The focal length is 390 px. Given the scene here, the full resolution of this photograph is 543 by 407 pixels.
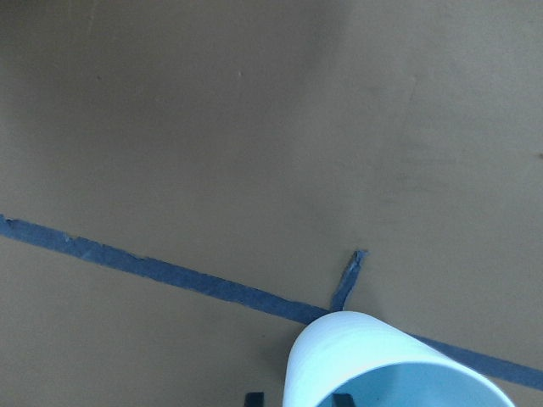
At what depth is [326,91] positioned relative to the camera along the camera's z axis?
0.191 metres

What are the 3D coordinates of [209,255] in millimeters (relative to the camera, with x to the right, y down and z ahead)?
(-30, 24, 189)

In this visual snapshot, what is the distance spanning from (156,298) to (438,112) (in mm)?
164

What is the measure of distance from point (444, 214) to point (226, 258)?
109mm

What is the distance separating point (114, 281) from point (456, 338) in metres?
0.169

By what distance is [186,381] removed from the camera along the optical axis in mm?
190

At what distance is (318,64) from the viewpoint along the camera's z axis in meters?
0.190

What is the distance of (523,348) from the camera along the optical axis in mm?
197

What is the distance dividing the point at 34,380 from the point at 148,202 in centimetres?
10.1

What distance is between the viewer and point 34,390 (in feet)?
0.612

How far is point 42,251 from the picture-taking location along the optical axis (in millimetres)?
186

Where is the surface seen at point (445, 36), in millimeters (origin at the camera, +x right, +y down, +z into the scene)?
(85, -83, 193)

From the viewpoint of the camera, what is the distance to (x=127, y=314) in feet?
0.617

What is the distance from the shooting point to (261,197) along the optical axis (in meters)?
0.190

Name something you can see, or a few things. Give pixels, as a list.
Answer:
- light blue cup (399, 365)
